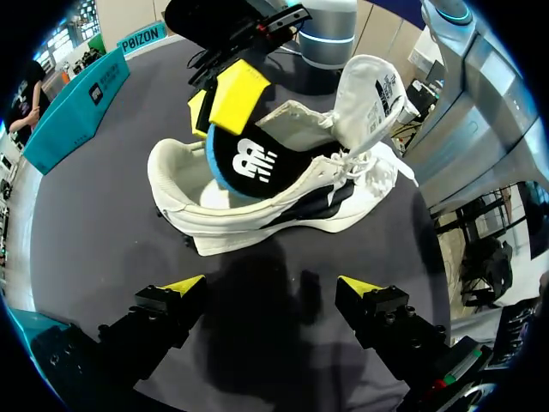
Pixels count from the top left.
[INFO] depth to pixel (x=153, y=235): 18.8 cm
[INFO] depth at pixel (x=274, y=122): 13.7 cm
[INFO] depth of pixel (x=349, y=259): 20.1 cm
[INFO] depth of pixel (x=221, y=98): 8.0 cm
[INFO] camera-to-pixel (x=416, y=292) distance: 18.9 cm
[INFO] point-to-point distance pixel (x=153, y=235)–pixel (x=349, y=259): 24.3 cm
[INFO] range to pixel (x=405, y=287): 19.1 cm
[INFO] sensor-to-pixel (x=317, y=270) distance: 19.4 cm
